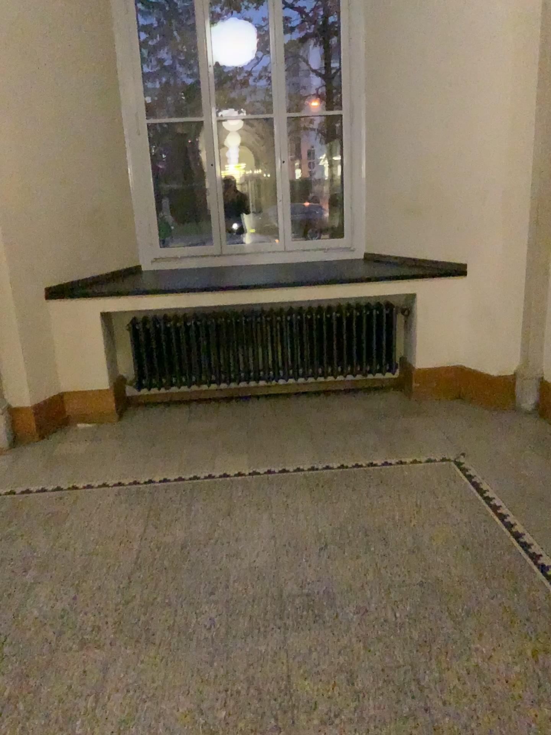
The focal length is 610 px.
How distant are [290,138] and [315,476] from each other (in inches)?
110

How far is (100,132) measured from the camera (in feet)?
14.6

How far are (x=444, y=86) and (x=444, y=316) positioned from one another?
1.51 meters

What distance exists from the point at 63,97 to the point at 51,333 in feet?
5.09

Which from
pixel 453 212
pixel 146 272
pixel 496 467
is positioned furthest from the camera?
pixel 146 272

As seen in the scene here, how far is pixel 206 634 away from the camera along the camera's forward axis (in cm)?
215

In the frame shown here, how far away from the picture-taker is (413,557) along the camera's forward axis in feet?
8.34

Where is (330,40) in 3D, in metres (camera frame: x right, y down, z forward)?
(0.42, -2.43, 4.66)

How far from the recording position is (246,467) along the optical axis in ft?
11.2

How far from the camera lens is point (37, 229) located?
12.6 feet

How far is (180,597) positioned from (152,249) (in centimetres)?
320

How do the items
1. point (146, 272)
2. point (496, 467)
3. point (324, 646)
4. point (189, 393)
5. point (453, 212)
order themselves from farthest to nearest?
1. point (146, 272)
2. point (189, 393)
3. point (453, 212)
4. point (496, 467)
5. point (324, 646)

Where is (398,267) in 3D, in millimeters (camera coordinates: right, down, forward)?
(863, -640, 4238)

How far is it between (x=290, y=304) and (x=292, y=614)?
2399mm

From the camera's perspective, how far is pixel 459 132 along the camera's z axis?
13.0 feet

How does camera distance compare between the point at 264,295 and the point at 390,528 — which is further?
the point at 264,295

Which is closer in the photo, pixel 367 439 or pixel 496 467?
pixel 496 467

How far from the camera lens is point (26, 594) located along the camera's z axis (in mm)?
2424

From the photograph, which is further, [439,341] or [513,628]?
[439,341]

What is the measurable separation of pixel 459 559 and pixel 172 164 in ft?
11.9

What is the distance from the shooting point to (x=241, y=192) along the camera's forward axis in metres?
4.91

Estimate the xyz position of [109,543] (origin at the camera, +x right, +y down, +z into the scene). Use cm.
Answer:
(-74, 82, 275)

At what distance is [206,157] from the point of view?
4.79 m
